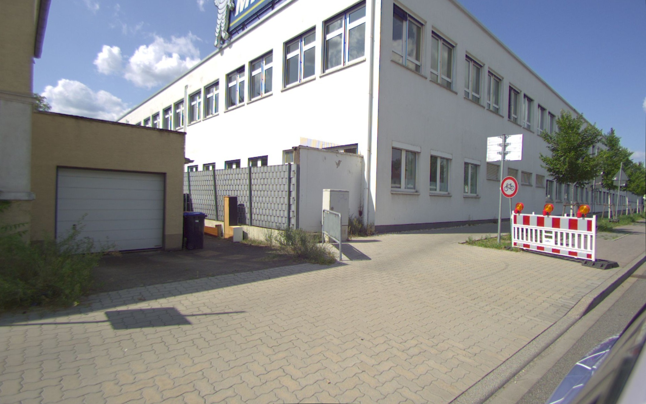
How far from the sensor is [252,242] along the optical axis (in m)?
11.3

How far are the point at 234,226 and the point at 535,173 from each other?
22.1m

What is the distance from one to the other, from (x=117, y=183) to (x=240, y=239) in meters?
4.31

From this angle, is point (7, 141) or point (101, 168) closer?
point (7, 141)

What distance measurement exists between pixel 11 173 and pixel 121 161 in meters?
3.71

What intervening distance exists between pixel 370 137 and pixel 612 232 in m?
12.4

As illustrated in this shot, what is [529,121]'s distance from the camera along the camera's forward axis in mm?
23075

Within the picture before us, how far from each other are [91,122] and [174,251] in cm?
377

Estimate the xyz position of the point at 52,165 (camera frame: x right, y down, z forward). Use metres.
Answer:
(-6.16, -0.72, 7.72)

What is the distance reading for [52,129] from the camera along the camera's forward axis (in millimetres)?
7693

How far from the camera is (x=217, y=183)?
1359cm

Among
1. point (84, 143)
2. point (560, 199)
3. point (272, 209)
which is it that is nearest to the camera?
point (84, 143)

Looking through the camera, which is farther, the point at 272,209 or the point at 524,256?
the point at 272,209

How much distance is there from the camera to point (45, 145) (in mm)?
7629

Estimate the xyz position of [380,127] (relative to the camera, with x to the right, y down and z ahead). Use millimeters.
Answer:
(2181, -2394, 11754)

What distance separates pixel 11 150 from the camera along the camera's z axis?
5.02 metres

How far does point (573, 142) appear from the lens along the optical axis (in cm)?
1505

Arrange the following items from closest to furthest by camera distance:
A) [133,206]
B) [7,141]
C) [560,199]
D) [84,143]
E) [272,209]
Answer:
1. [7,141]
2. [84,143]
3. [133,206]
4. [272,209]
5. [560,199]

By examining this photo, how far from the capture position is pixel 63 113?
7.78 metres

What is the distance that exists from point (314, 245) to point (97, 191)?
573cm

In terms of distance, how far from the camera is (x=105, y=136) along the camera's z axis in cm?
840

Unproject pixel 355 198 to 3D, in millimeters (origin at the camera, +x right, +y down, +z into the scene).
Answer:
(1329, 24, 11960)

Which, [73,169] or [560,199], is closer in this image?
[73,169]
